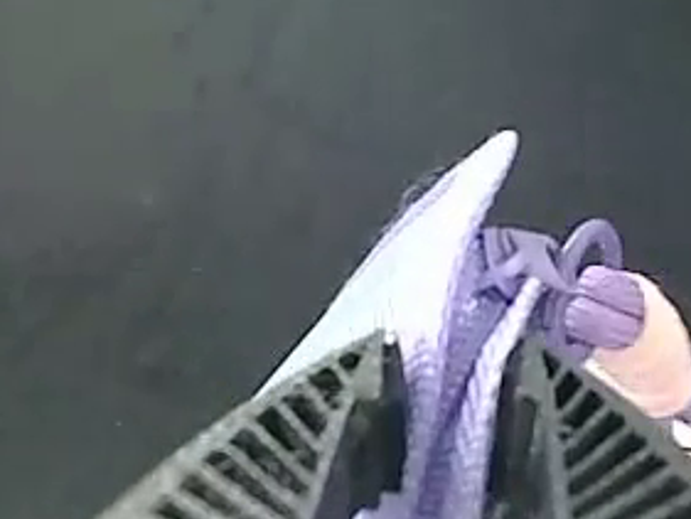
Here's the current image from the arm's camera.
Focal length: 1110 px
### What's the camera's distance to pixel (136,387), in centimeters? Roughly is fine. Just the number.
48

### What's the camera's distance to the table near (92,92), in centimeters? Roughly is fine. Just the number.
56

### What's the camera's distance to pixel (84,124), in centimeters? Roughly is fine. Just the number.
55

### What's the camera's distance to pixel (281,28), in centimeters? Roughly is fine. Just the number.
53

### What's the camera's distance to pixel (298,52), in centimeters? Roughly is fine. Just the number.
52

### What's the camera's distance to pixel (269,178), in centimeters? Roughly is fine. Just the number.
50

